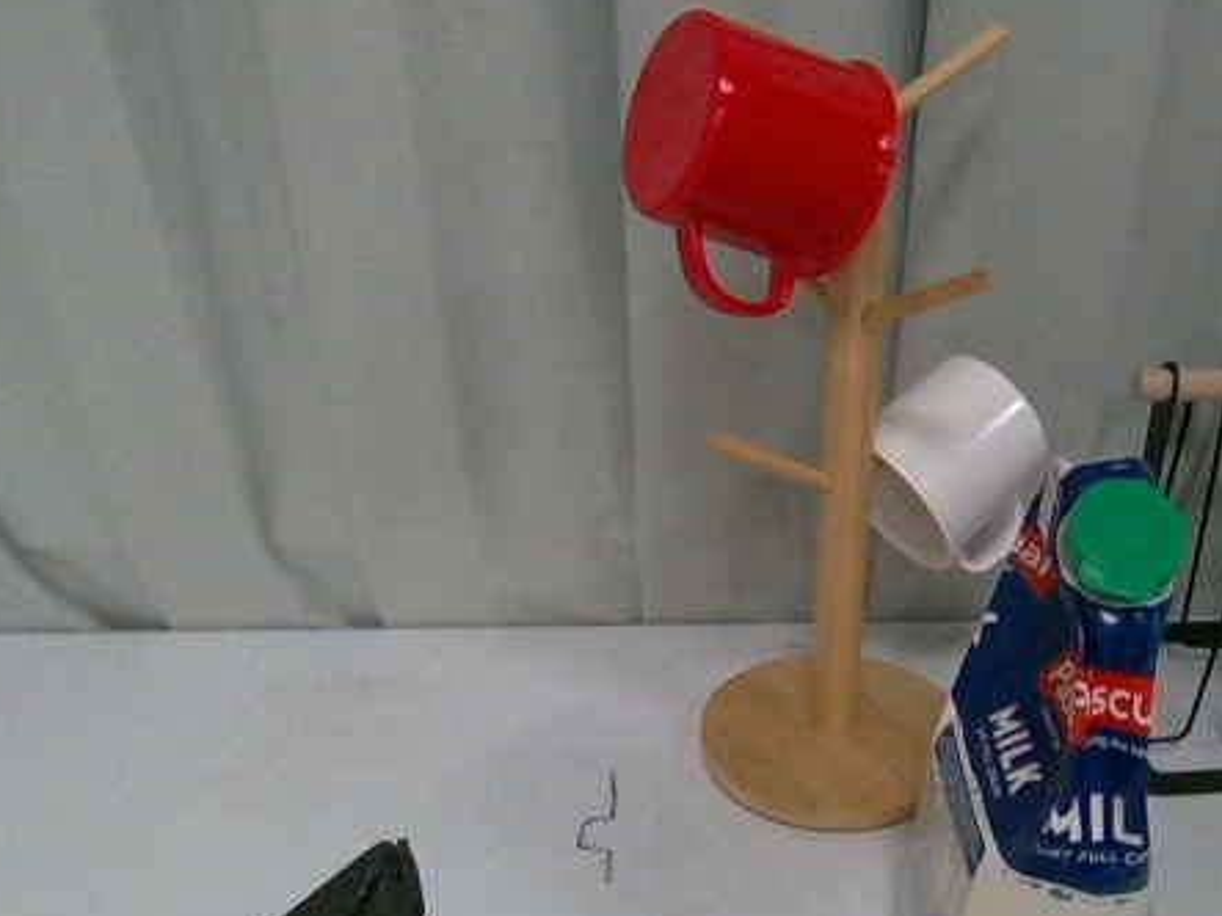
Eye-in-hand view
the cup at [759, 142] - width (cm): 9
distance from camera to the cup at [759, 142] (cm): 33
